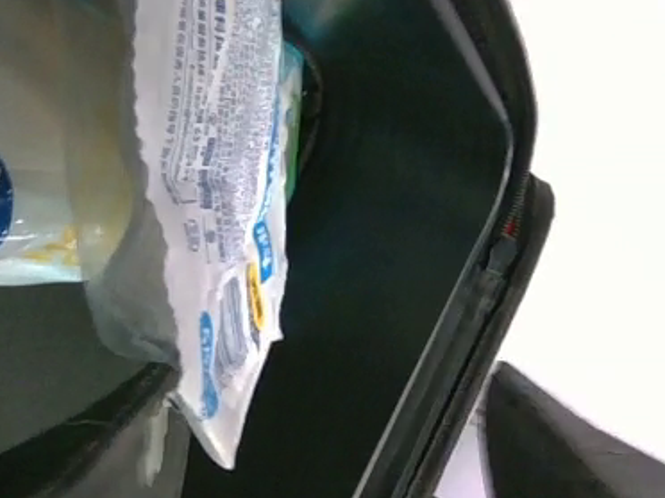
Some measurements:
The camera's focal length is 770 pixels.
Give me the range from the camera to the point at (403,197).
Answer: 27 centimeters
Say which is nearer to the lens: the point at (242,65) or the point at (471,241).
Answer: the point at (242,65)
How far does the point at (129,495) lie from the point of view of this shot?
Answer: 10 centimeters
